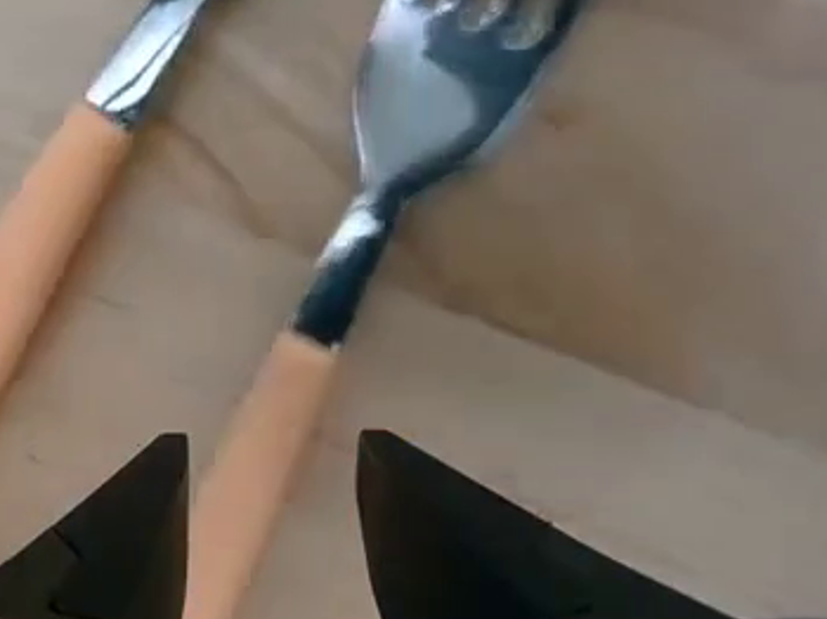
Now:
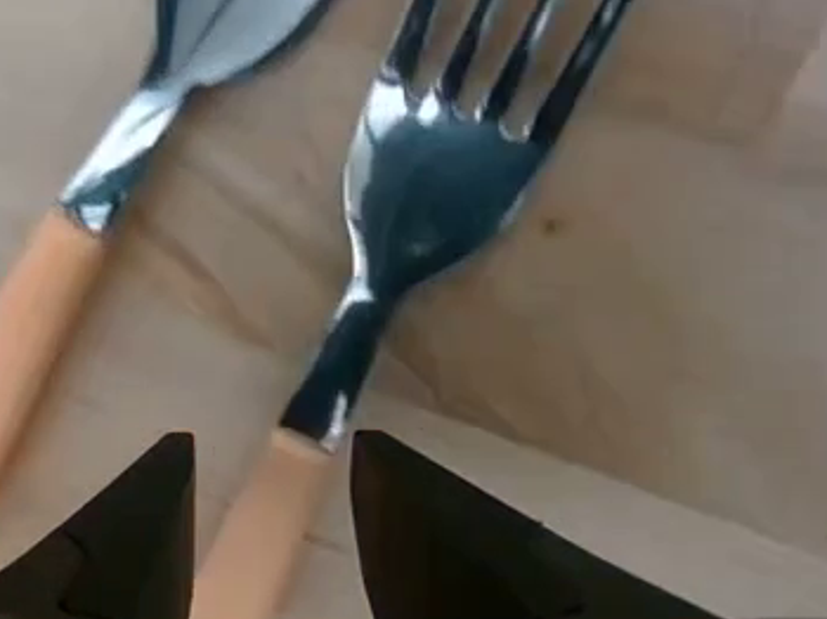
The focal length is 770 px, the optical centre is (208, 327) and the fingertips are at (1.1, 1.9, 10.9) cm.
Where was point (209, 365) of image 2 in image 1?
[223, 260]
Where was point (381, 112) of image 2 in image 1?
[391, 23]
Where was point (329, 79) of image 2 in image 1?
out of view
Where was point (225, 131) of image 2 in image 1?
[249, 26]
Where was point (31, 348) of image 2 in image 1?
[47, 249]
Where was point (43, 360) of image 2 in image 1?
[59, 260]
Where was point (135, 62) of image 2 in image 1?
out of view
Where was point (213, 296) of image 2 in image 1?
[230, 192]
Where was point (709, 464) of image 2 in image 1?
[705, 362]
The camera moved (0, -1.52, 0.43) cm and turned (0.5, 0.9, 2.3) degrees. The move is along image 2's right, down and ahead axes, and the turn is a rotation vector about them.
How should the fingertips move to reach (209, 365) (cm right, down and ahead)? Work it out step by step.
Match in image 1: (223, 260)
Lens distortion: small
With the camera's turn undone = (223, 260) rotated by (-0.5, -0.9, -2.3) degrees = (208, 266)
Disparity in y = 266 - 365 = -99 px
Pixels from centre = 266 - 327 = -61 px
Depth = (focal length × move down - pixels from centre × move ahead) / disparity = (770 × (-1.52) - (-61) × 0.43) / (-99) = (-1170.4 - (-26.23)) / (-99) = -1144.17 / (-99) = 11.6 cm
Right of the camera = (x - centre x) × depth / focal length = (209 - 208) × 11.6 / 770 = 0.0 cm
Down from the camera = (y - centre y) × depth / focal length = (365 - 327) × 11.6 / 770 = 0.6 cm
From the fingertips = (right, down, depth) - fingertips = (0.0, 0.6, 11.6) - (1.1, 1.9, 10.9) = (-1.1, -1.3, 0.7) cm
Would the fingertips close on that exact spot? maybe
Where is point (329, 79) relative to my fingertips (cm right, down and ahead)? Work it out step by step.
Match in image 1: out of view, so can't triangulate
Estimated depth ≈ 10.0 cm
Right of the camera = (x - centre x) × depth / focal length = (329 - 208) × 10.0 / 770 = 1.6 cm
Down from the camera = (y - centre y) × depth / focal length = (79 - 327) × 10.0 / 770 = -3.2 cm
From the fingertips = (right, down, depth) - fingertips = (1.6, -3.2, 10.0) - (1.1, 1.9, 10.9) = (0.5, -5.1, -0.9) cm
Would the fingertips close on that exact spot? no
